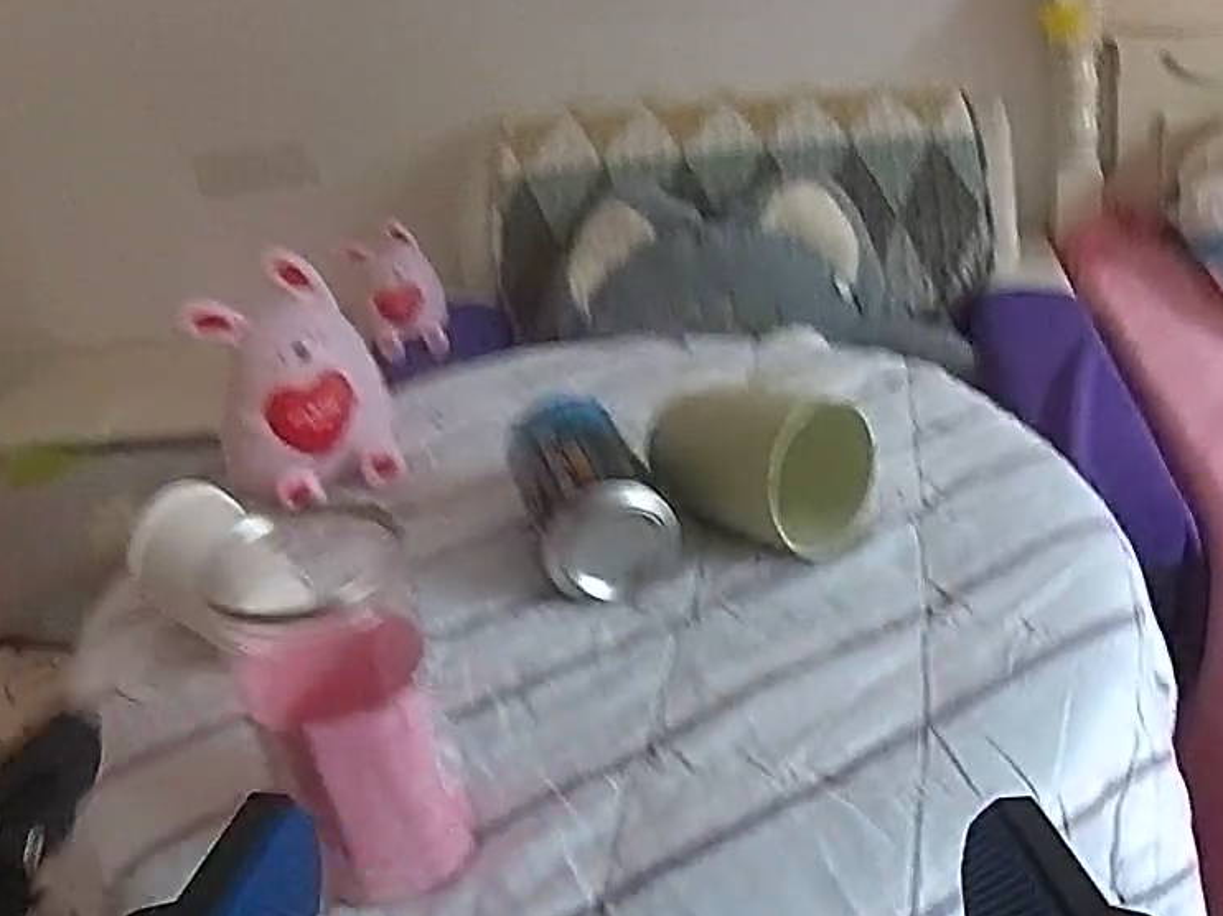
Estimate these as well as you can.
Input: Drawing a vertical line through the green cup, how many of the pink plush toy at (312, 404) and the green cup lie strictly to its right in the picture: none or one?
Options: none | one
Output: none
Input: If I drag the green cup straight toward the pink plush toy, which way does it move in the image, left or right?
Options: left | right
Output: left
